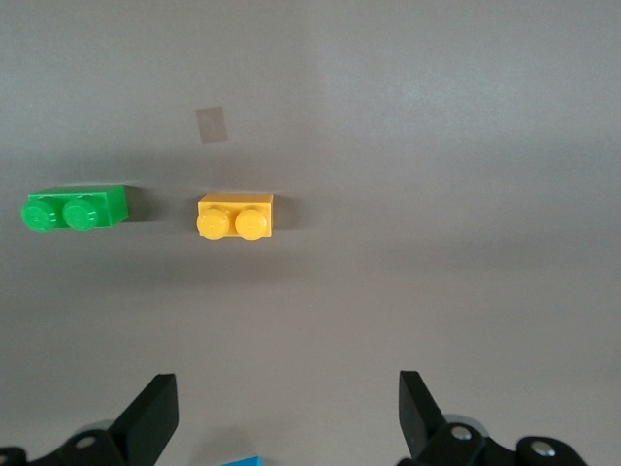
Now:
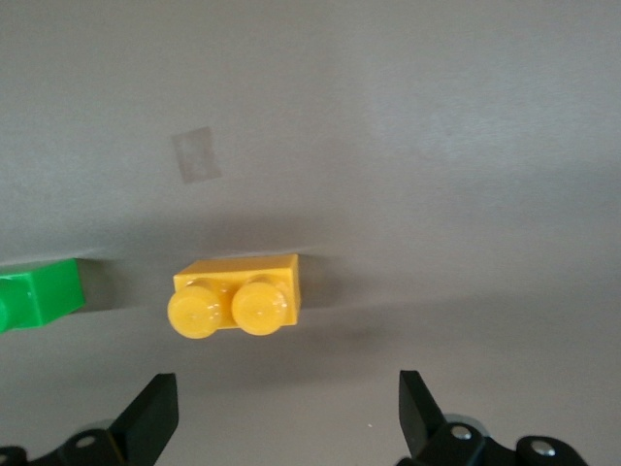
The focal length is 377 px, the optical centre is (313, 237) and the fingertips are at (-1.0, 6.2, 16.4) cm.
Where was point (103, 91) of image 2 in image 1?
[146, 74]
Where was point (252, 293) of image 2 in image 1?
[248, 215]
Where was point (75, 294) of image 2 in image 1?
[123, 210]
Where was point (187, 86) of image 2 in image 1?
[207, 77]
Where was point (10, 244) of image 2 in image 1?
[77, 171]
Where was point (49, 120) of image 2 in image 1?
[107, 89]
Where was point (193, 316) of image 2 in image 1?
[213, 225]
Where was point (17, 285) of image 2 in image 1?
[97, 200]
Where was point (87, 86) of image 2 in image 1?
[135, 69]
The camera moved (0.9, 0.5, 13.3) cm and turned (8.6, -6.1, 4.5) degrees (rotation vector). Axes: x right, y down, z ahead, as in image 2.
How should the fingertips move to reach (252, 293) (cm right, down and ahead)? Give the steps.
Same point in image 1: (248, 215)
Lens distortion: small
With the camera's turn undone = (248, 215) rotated by (-8.6, 6.1, -4.5) degrees = (289, 275)
Parallax in x = 289 − 252 = 37 px
Pixels from centre = 289 − 313 = -24 px
Depth = (focal length × move right − pixels from centre × move ahead) ÷ parallax = (377 × 0.9 − (-24) × 13.3) ÷ 37 = (339.3 − (-319.2)) ÷ 37 = 658.5 ÷ 37 = 17.8 cm
Right of the camera = (x − centre x) × depth ÷ focal length = (252 − 313) × 17.8 ÷ 377 = -2.9 cm
Down from the camera = (y − centre y) × depth ÷ focal length = (293 − 237) × 17.8 ÷ 377 = 2.6 cm
Offset = (right, down, depth) − fingertips = (-2.9, 2.6, 17.8) − (-1.0, 6.2, 16.4) = (-1.9, -3.6, 1.4) cm
Between the fingers? no
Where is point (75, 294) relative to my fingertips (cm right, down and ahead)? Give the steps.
Same point in image 1: (123, 210)
Lens distortion: small
With the camera's turn undone = (123, 210) rotated by (-8.6, 6.1, -4.5) degrees = (171, 279)
Parallax in x = 171 − 75 = 96 px
Pixels from centre = 171 − 313 = -142 px
Depth = (focal length × move right − pixels from centre × move ahead) ÷ parallax = (377 × 0.9 − (-142) × 13.3) ÷ 96 = (339.3 − (-1888.6)) ÷ 96 = 2227.9 ÷ 96 = 23.2 cm
Right of the camera ≈ -14.8 cm
Down from the camera ≈ 3.6 cm
Offset = (right, down, depth) − fingertips = (-14.8, 3.6, 23.2) − (-1.0, 6.2, 16.4) = (-13.8, -2.6, 6.8) cm
Between the fingers? no
